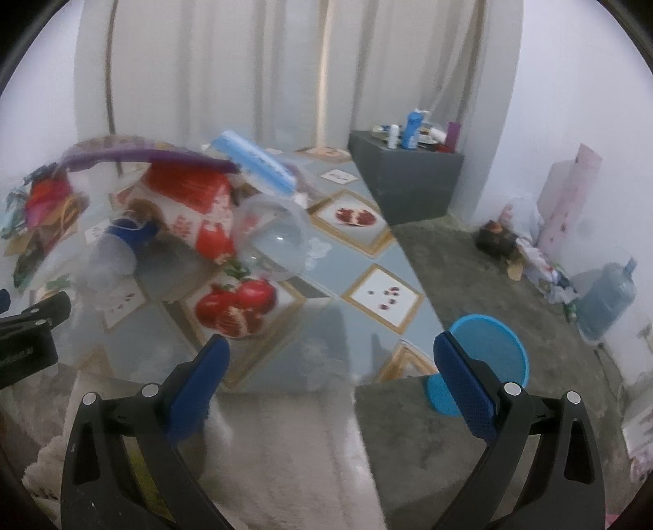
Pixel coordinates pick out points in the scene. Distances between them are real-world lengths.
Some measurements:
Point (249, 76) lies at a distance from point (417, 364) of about one thousand three hundred three millimetres.
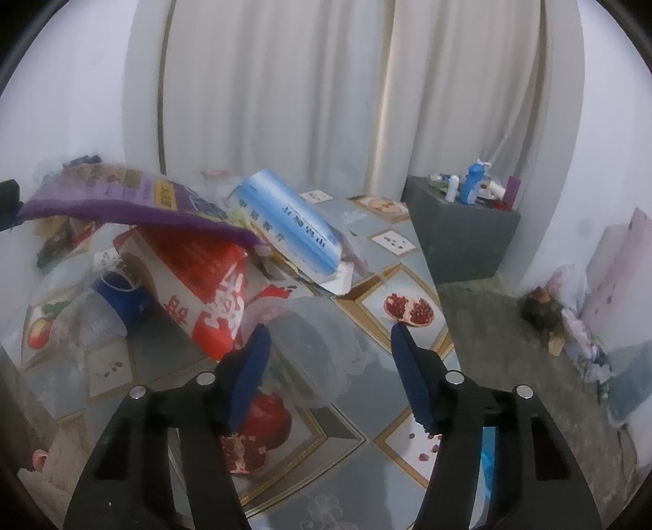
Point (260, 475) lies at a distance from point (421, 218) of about one thousand eighty-nine millimetres.
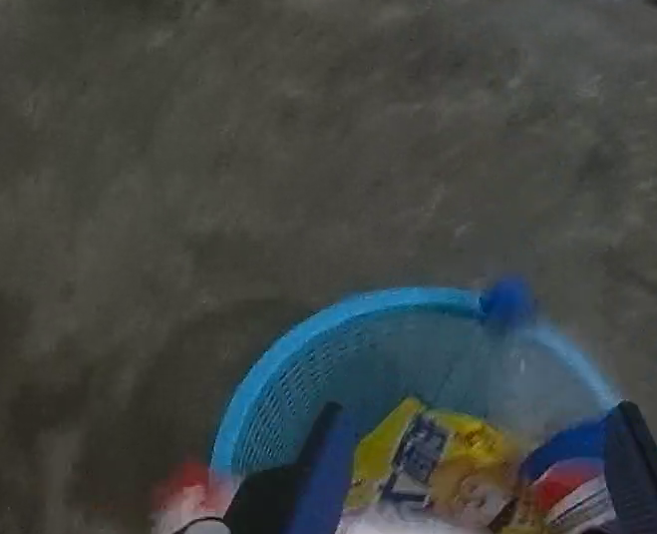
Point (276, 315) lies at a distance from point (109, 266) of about one hundred eighty-five millimetres.
